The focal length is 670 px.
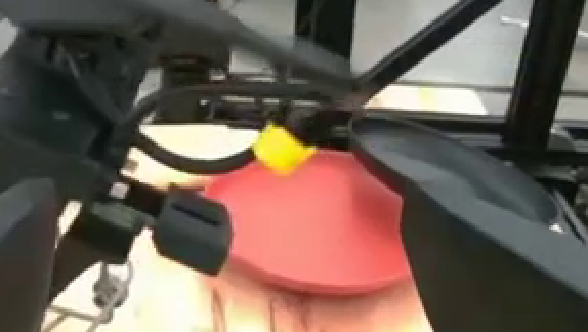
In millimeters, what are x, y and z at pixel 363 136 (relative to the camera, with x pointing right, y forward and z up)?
(66, 683, 31)

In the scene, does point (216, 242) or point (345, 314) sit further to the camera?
point (345, 314)

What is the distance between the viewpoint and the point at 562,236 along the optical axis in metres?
0.09

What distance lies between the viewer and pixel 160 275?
552 millimetres

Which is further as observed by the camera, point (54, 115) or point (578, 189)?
point (578, 189)

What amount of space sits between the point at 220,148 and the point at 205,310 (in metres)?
0.21

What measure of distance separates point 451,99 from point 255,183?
34.2 centimetres

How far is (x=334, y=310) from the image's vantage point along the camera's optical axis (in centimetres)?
53.9

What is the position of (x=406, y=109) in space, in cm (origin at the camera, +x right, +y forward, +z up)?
(13.1, 83.3, 7.0)

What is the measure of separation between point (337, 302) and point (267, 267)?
60 millimetres

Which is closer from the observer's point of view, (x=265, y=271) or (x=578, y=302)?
(x=578, y=302)

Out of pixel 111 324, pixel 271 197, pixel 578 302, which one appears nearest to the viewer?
pixel 578 302

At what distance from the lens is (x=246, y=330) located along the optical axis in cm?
50.9

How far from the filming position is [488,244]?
89 mm

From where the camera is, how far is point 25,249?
87 millimetres

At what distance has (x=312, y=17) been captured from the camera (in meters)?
1.29

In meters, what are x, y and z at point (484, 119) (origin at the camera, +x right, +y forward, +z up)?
(0.215, 0.814, 0.056)

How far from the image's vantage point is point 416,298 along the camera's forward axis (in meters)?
0.56

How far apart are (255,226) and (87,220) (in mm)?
359

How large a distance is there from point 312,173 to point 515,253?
1.943 ft

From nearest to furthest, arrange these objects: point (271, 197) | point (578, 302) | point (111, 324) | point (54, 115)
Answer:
1. point (578, 302)
2. point (54, 115)
3. point (111, 324)
4. point (271, 197)

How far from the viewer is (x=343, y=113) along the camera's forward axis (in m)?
0.76

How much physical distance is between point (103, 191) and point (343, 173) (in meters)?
0.45
